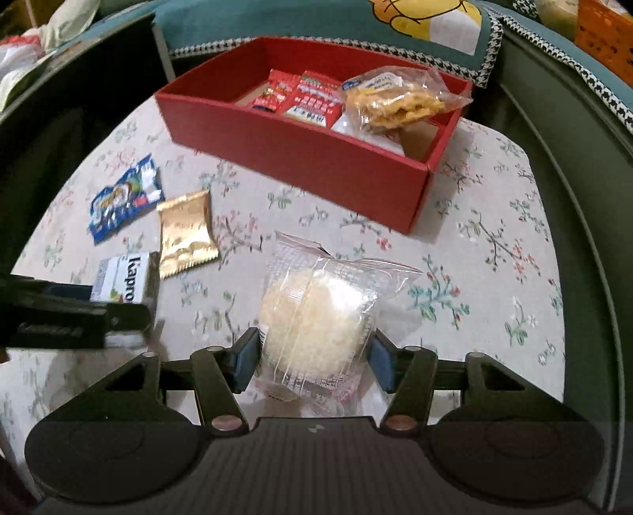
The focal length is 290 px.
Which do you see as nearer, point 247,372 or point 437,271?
point 247,372

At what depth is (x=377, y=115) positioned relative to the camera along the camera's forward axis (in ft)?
0.657

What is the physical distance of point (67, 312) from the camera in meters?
0.110

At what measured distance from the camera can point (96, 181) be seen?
11.16 inches

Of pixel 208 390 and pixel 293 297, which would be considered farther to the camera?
pixel 293 297

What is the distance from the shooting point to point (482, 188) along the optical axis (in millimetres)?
249

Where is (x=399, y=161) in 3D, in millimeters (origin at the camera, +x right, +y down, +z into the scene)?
(51, -65, 168)

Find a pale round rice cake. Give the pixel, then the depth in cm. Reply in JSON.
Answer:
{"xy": [317, 312], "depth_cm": 13.0}

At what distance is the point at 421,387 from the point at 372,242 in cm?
16.0

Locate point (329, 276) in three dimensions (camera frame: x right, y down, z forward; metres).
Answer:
(0.006, 0.004, 0.137)

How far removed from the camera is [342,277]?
137 millimetres

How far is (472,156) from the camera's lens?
0.272m

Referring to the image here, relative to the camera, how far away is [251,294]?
206 mm

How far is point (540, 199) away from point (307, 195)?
0.820ft

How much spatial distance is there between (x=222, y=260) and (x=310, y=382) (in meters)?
0.128

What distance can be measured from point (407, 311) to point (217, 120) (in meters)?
0.221

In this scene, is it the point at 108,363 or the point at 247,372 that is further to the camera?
the point at 108,363

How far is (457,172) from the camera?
258mm
